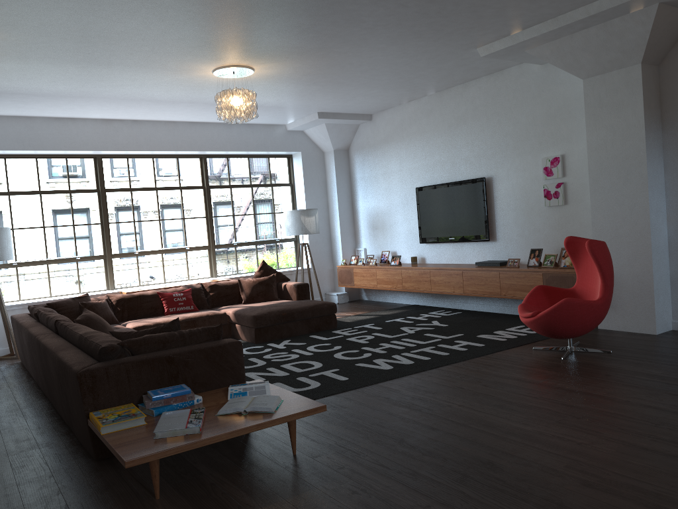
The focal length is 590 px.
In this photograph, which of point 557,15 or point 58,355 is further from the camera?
point 557,15

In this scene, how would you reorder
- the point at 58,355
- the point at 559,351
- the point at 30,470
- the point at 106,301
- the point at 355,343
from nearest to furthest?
the point at 30,470 < the point at 58,355 < the point at 559,351 < the point at 355,343 < the point at 106,301

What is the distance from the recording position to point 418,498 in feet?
8.78

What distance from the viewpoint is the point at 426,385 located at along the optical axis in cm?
449

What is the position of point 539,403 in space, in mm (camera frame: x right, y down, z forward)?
(1315, 977, 3841)

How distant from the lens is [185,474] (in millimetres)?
3166

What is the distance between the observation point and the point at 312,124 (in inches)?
365

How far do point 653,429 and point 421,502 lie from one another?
152cm

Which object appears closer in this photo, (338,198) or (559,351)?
(559,351)

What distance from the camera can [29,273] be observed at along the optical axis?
7855mm

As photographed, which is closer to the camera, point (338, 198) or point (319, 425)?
point (319, 425)

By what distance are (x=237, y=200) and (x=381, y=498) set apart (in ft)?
24.0

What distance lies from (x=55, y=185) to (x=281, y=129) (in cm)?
348

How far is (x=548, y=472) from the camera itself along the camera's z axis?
111 inches

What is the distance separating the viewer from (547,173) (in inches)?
264

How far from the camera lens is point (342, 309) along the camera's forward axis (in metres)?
8.95

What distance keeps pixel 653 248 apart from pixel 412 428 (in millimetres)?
3367

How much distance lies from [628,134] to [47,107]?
6.49 m

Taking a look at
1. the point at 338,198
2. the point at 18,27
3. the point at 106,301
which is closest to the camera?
the point at 18,27

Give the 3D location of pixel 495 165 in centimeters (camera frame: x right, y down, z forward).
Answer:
(196, -111, 735)

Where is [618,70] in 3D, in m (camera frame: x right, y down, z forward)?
(2.67, -1.76, 5.63)

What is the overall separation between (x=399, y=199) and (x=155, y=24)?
4.97 m

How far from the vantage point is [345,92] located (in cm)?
762
